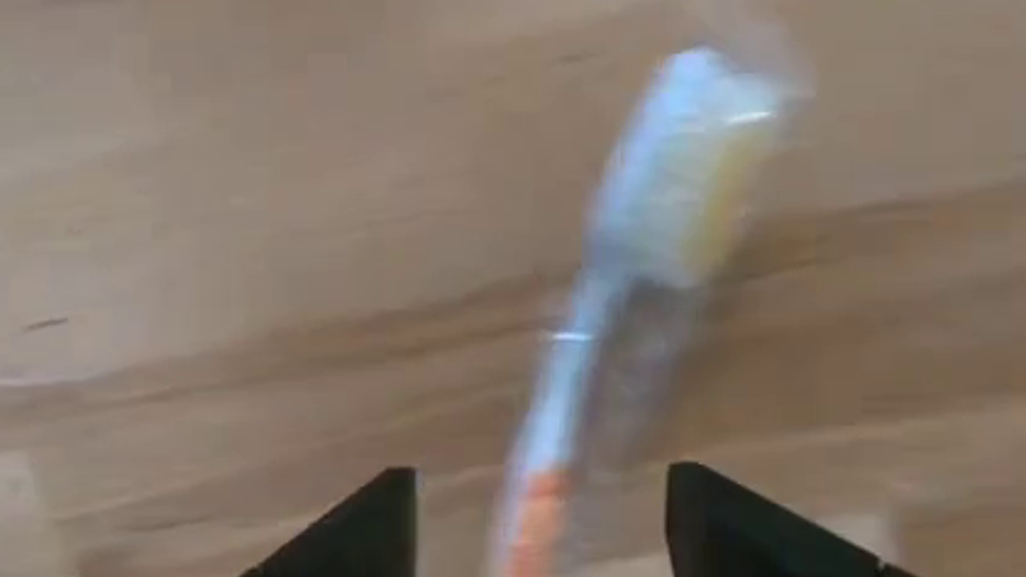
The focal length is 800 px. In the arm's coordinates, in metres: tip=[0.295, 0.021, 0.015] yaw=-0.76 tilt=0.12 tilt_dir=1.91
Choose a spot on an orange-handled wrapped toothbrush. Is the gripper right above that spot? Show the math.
Orange-handled wrapped toothbrush: pixel (555, 407)
Where the gripper would land: (559, 415)
Gap right in the image ≈ 0.000 m
Gap up in the image ≈ 0.001 m
Image right, in the arm's axes = (cos(yaw), sin(yaw)) = (cos(-0.76), sin(-0.76)) = (0.725, -0.689)
Image up, in the arm's axes = (-sin(yaw), cos(yaw)) = (0.689, 0.725)
Move = gap right × image right + gap up × image up = 0.000 × (0.725, -0.689) + 0.001 × (0.689, 0.725) = (0.001, 0.001) m
New position = tip + move = (0.295, 0.021) + (0.001, 0.001) = (0.296, 0.022) m
Length of the move = √(0.001² + 0.001²) = 0.001 m
Lined up (within 0.02 m)? 0.001 < 0.02, so yes
